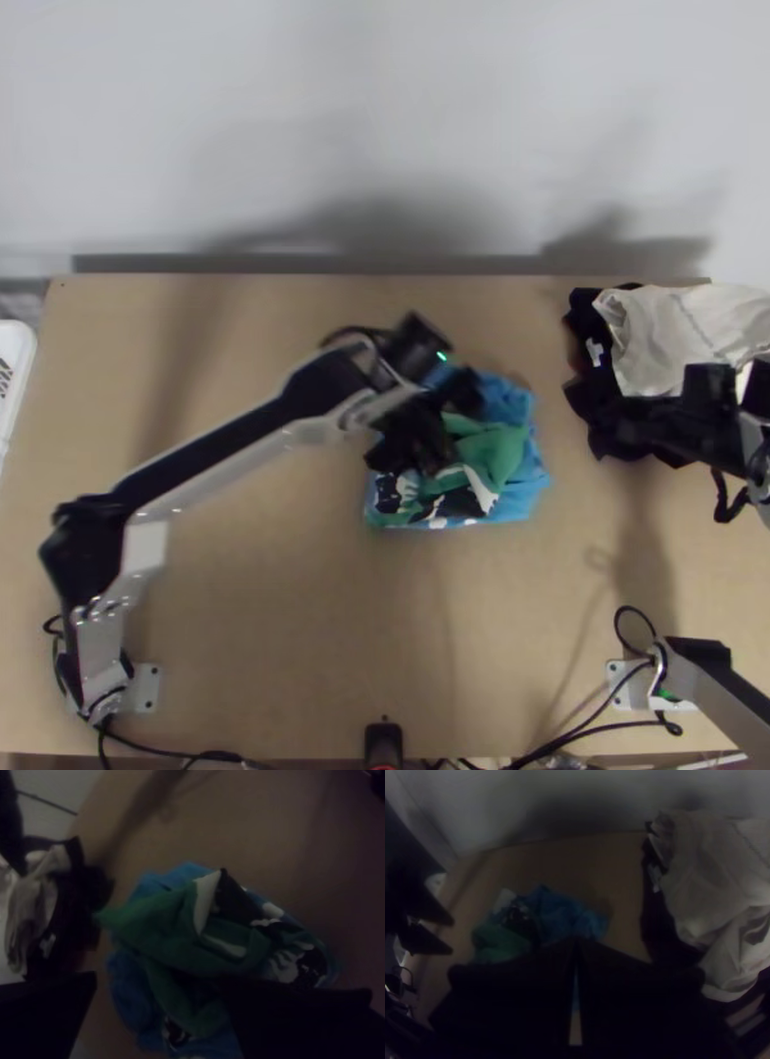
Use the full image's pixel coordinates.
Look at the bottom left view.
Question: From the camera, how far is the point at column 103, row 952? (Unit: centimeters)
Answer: 34.9 cm.

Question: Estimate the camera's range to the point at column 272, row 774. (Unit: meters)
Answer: 0.242 m.

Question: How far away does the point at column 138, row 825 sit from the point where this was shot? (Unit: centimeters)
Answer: 34.0 cm.

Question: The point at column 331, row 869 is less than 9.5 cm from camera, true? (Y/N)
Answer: N.

